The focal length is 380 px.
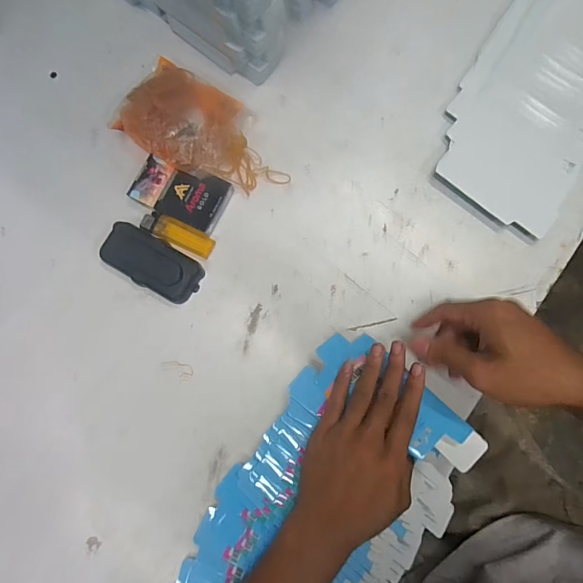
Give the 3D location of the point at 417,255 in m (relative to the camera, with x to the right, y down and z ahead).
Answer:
(0.135, -0.038, 0.410)

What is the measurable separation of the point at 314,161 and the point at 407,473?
32.5 centimetres

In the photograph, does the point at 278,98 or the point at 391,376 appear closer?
the point at 391,376

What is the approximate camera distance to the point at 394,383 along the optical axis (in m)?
0.34

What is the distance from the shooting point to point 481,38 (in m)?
0.43

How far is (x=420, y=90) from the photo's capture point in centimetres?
43.6

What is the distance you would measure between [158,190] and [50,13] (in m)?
0.26

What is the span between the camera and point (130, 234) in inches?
15.60

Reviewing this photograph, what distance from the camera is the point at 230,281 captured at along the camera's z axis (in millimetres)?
413

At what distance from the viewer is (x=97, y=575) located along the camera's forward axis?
0.37 m

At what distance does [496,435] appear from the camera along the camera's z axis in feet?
1.35

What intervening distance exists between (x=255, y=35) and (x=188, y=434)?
0.41 m

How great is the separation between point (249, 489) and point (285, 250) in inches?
9.46

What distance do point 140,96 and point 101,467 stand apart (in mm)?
387

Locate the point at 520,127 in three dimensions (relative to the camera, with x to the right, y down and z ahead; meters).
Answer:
(0.246, -0.176, 0.413)

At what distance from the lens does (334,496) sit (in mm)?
314

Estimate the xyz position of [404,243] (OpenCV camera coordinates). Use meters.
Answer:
(0.121, -0.052, 0.413)

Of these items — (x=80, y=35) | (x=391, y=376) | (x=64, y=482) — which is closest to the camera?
(x=391, y=376)

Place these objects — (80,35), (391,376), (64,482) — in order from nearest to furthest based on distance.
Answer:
(391,376) < (64,482) < (80,35)

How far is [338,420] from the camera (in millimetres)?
346

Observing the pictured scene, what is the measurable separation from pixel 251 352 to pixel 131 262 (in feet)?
0.50

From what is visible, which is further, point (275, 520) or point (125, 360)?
point (125, 360)
